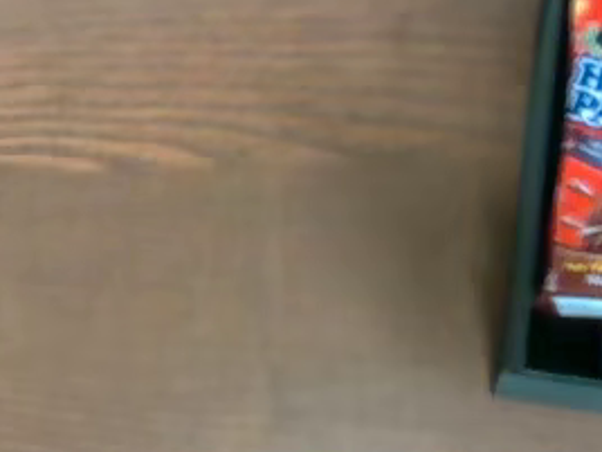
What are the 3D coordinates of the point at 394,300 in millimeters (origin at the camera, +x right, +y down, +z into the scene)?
(44, 35, 344)

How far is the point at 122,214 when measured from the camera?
1.265 feet

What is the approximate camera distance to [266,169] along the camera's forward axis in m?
0.378

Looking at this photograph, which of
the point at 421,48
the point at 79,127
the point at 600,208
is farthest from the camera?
the point at 79,127

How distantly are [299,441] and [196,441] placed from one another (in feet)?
0.163

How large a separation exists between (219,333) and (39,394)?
0.319 feet

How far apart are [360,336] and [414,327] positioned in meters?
0.026

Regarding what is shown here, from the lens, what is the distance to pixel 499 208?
348 mm

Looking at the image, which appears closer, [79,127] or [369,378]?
[369,378]

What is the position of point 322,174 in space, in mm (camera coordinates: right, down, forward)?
(11, -25, 371)

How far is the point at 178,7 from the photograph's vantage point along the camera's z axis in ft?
1.381

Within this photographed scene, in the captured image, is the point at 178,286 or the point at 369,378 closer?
the point at 369,378

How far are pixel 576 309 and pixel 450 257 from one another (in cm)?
9.2

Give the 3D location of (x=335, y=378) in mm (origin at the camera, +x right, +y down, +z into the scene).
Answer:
(16, 71, 337)

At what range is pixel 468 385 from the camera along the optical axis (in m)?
0.325

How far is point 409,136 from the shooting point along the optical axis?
1.211 feet

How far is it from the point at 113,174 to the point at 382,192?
5.71 inches

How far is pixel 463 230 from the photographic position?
348 mm

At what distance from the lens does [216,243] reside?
0.370 m

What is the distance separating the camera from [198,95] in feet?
1.312

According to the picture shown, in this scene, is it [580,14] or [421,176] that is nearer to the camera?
[580,14]

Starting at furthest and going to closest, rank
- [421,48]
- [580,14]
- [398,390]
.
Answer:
1. [421,48]
2. [398,390]
3. [580,14]
